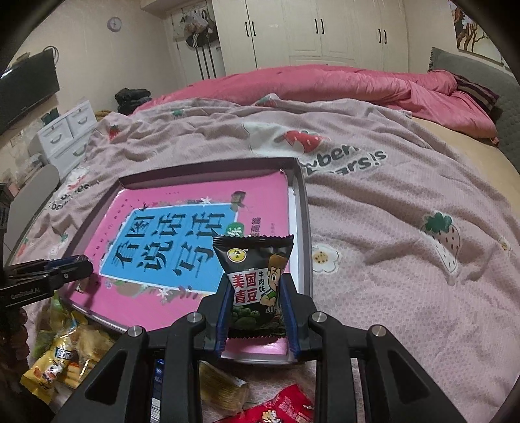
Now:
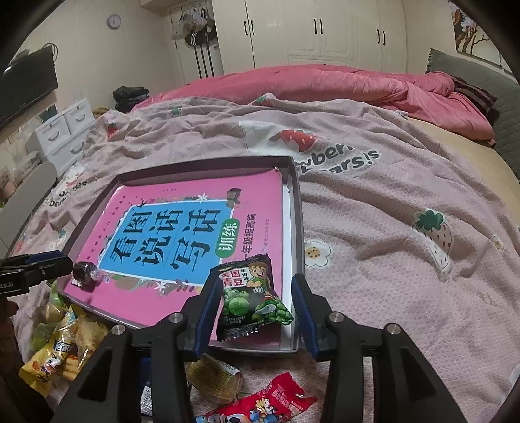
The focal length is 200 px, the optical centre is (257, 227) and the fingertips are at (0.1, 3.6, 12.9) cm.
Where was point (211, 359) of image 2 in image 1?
[216, 371]
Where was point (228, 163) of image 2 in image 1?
[232, 165]
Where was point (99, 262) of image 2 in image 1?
[101, 267]
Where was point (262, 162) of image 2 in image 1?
[267, 163]
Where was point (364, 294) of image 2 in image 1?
[372, 301]
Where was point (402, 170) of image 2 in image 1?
[409, 171]
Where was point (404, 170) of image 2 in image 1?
[411, 171]
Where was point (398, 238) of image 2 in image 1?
[407, 242]
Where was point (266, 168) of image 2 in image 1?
[271, 170]
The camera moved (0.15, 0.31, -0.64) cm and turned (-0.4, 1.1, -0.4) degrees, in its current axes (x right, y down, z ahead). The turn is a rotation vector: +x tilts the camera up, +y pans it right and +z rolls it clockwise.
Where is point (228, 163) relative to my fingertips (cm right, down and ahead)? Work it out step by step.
Same point in image 1: (232, 165)
Lens distortion: small
With the camera's turn undone = (232, 165) rotated by (0.4, -1.1, 0.4) degrees = (228, 163)
Parallax in x = 228 - 228 = 0 px, too small to triangulate
Depth by eye ≈ 26.4 cm
Right of the camera ≈ -4.0 cm
Down from the camera ≈ -8.9 cm
From the fingertips = (right, down, depth) - fingertips = (-4.0, -8.9, 26.4) - (0.1, 3.6, 12.9) = (-4.1, -12.5, 13.5) cm
Between the fingers? no
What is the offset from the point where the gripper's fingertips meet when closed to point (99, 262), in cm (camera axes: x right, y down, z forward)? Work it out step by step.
Same point in image 1: (101, 267)
Lens distortion: too large to triangulate
Depth by eye ≈ 19.3 cm
Right of the camera ≈ -20.1 cm
Down from the camera ≈ 4.4 cm
From the fingertips = (right, down, depth) - fingertips = (-20.1, 4.4, 19.3) - (0.1, 3.6, 12.9) = (-20.2, 0.8, 6.4) cm
Between the fingers? no
